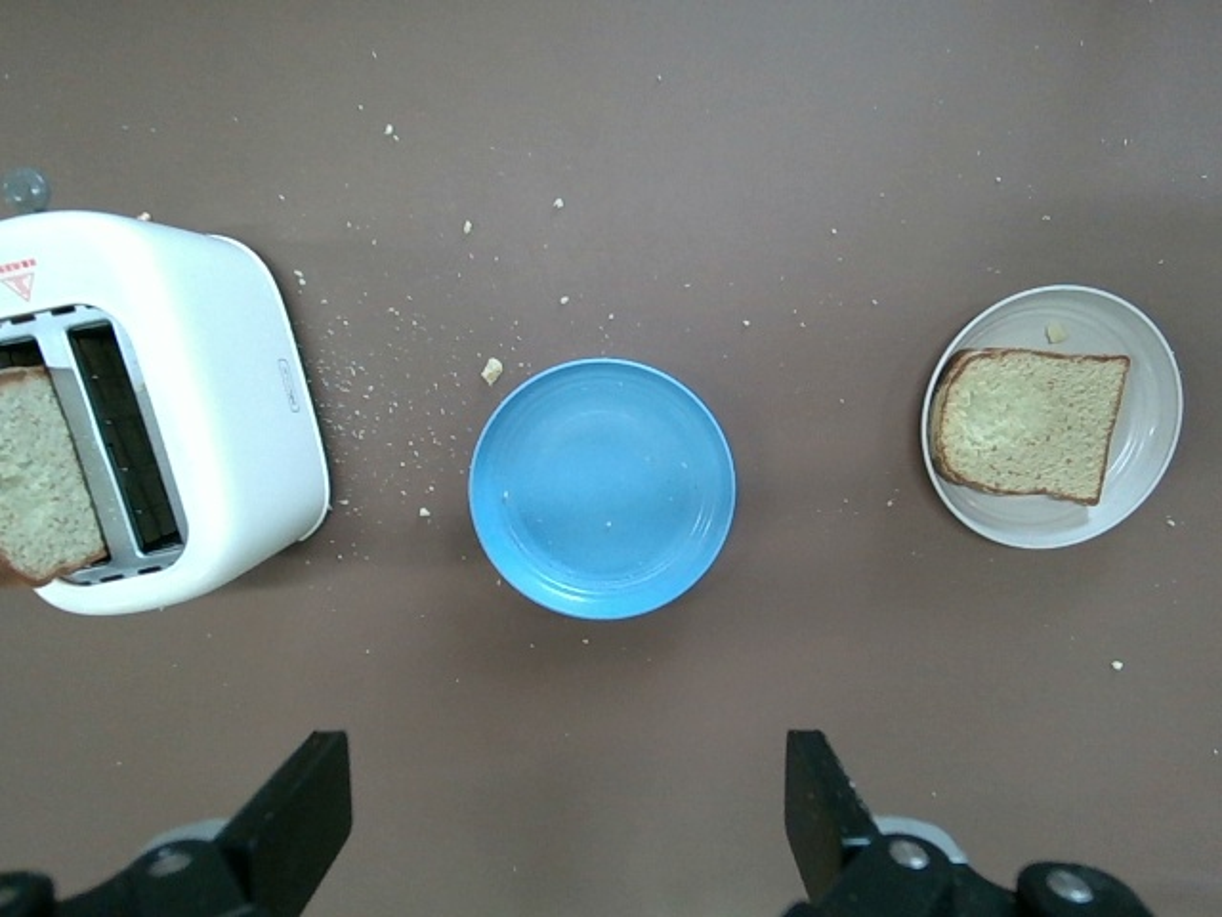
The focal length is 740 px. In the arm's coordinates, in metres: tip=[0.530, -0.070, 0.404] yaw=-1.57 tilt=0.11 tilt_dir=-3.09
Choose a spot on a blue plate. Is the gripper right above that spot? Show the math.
Blue plate: at (600, 467)
Going straight down, the gripper lands at: (600, 443)
Gap right in the picture: about 0.000 m
Gap up in the picture: about -0.018 m
Picture right, in the arm's axes = (cos(yaw), sin(yaw)) = (cos(-1.57), sin(-1.57)) = (0.001, -1.000)
Picture up, in the arm's axes = (-sin(yaw), cos(yaw)) = (1.000, 0.001)
Move = gap right * picture right + gap up * picture up = 0.000 * (0.001, -1.000) + (-0.018) * (1.000, 0.001) = (-0.018, 0.000) m
Goal = tip + move = (0.530, -0.070) + (-0.018, 0.000) = (0.512, -0.070) m
Length of the move = sqrt((-0.018)^2 + 0.000^2) = 0.018 m
Lined up (within 0.02 m)? 0.018 < 0.02, so yes
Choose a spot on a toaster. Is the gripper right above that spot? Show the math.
Toaster: at (155, 323)
Going straight down, the gripper lands at: (600, 443)
Gap right in the picture: about -0.233 m
Gap up in the picture: about 0.095 m
Picture right, in the arm's axes = (cos(yaw), sin(yaw)) = (cos(-1.57), sin(-1.57)) = (0.001, -1.000)
Picture up, in the arm's axes = (-sin(yaw), cos(yaw)) = (1.000, 0.001)
Move = gap right * picture right + gap up * picture up = -0.233 * (0.001, -1.000) + 0.095 * (1.000, 0.001) = (0.095, 0.233) m
Goal = tip + move = (0.530, -0.070) + (0.095, 0.233) = (0.625, 0.163) m
Length of the move = sqrt(0.095^2 + 0.233^2) = 0.252 m
Lined up (within 0.02 m)? 0.252 >= 0.02, so no
